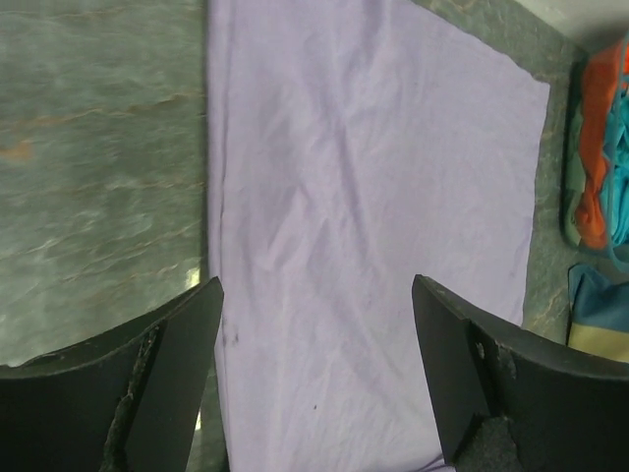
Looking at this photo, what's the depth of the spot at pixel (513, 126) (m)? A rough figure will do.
I'd say 0.50 m.
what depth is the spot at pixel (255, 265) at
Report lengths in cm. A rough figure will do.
Approximately 31 cm.
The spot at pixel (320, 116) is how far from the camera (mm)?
330 mm or so.
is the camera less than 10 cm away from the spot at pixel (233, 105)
no
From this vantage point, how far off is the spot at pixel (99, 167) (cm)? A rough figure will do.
24 cm from the camera.
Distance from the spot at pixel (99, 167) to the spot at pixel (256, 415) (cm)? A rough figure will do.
Roughly 22 cm in a straight line.
